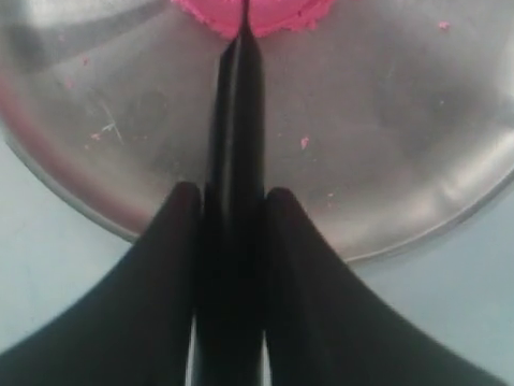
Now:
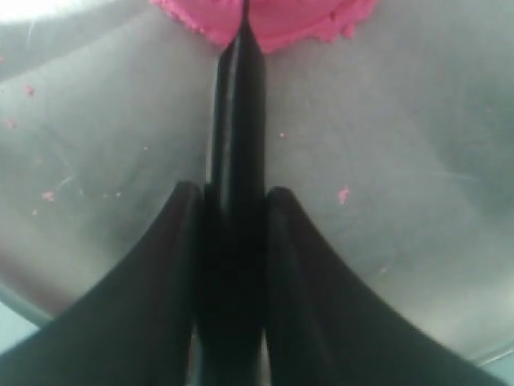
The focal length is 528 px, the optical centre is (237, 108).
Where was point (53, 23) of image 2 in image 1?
[101, 15]
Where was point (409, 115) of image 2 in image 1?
[353, 86]
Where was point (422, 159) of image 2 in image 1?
[361, 117]
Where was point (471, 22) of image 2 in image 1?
[399, 21]
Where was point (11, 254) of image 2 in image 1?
[70, 175]
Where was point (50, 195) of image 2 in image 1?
[97, 135]
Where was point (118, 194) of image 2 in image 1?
[145, 136]
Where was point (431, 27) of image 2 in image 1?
[370, 24]
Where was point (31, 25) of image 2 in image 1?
[86, 16]
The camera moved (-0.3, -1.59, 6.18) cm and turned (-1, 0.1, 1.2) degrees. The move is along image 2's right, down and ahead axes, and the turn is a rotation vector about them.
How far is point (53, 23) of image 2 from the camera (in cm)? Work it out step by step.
Match in image 1: (101, 15)
Lens distortion: small
With the camera's turn undone = (101, 15) rotated by (1, -0.1, -1.2) degrees = (98, 8)
Shift in x = 98 - 53 = 45 px
Pixels from centre = 98 - 237 = -139 px
Depth = (focal length * move right - pixels from centre * move ahead) / shift = (528 * (-0.3) - (-139) * 6.18) / 45 = (-158.4 - (-859.02)) / 45 = 700.62 / 45 = 15.6 cm
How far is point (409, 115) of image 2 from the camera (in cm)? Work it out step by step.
Match in image 1: (353, 86)
Lens distortion: small
With the camera's turn undone = (353, 86) rotated by (1, -0.1, -1.2) degrees = (352, 74)
Shift in x = 352 - 409 = -57 px
Pixels from centre = 352 - 237 = 115 px
Depth = (focal length * move right - pixels from centre * move ahead) / shift = (528 * (-0.3) - 115 * 6.18) / (-57) = (-158.4 - 710.7) / (-57) = -869.1 / (-57) = 15.2 cm
